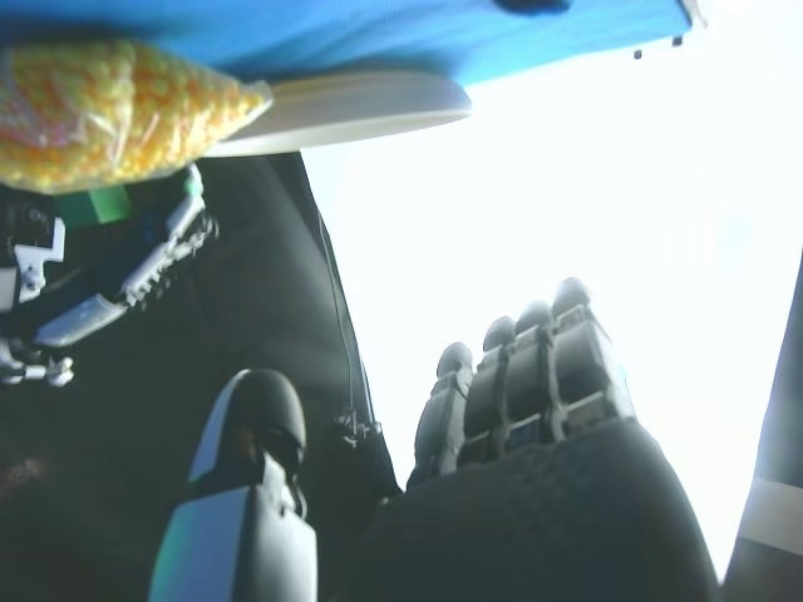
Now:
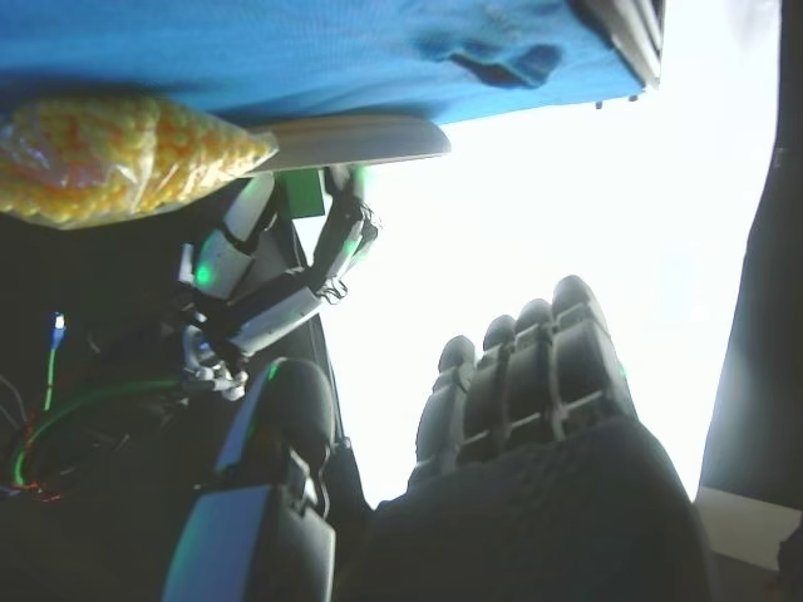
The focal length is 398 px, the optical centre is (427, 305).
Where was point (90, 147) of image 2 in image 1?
[64, 98]
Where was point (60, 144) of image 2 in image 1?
[35, 98]
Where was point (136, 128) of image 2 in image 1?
[110, 74]
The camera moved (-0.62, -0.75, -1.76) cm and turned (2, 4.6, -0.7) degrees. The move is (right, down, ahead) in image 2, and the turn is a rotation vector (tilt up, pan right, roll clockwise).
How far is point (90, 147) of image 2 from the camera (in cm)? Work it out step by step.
Same point in image 1: (64, 98)
Lens distortion: too large to triangulate
Depth by eye: about 11.7 cm
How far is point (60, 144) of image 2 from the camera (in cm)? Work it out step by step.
Same point in image 1: (35, 98)
Lens distortion: too large to triangulate
Depth by eye: about 11.8 cm
